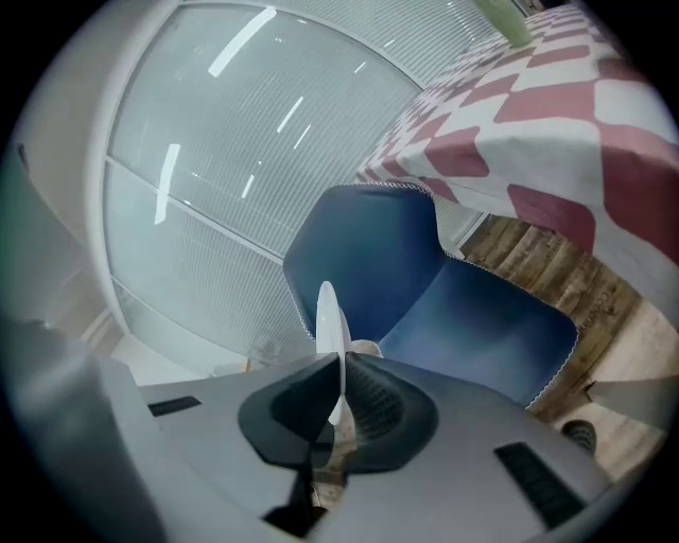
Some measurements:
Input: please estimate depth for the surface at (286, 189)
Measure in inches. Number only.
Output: 27.1
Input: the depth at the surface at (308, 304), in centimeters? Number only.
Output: 43.7
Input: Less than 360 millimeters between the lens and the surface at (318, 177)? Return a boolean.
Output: false
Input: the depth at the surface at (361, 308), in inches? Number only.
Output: 18.4
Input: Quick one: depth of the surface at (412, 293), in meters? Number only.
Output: 0.476
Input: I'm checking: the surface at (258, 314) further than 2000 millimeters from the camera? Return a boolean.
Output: false
